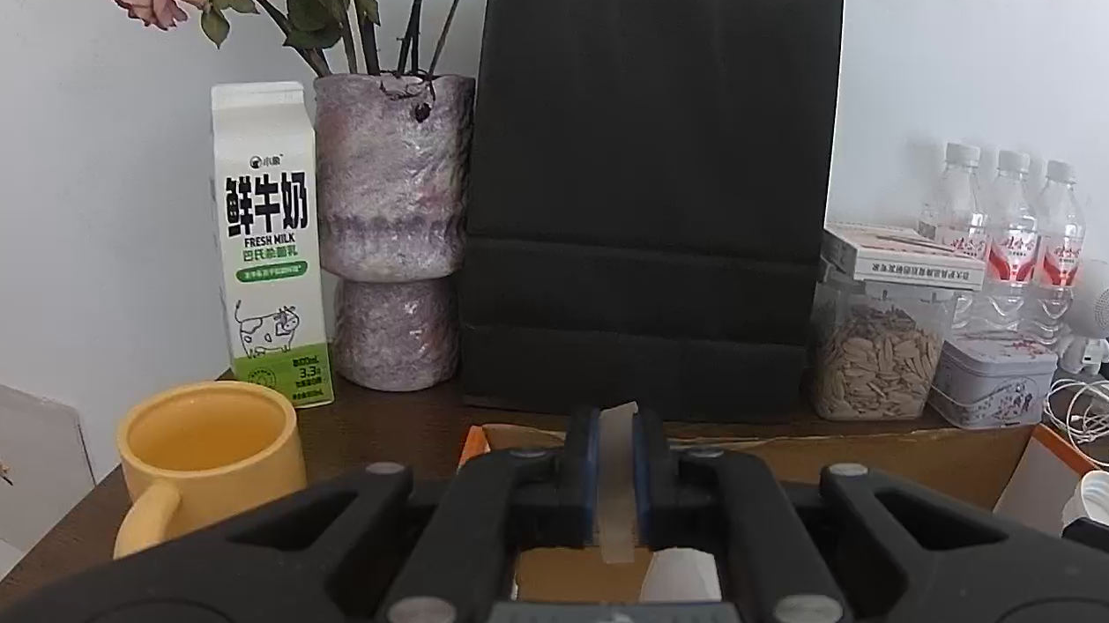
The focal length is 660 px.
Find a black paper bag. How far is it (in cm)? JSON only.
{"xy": [648, 201], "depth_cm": 45.5}
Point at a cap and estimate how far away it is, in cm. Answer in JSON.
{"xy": [1106, 505], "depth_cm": 18.1}
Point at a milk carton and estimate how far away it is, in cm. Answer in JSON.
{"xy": [269, 245], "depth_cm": 39.9}
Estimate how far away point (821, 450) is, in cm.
32.0
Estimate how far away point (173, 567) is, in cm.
5.7
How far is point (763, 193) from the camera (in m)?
0.45
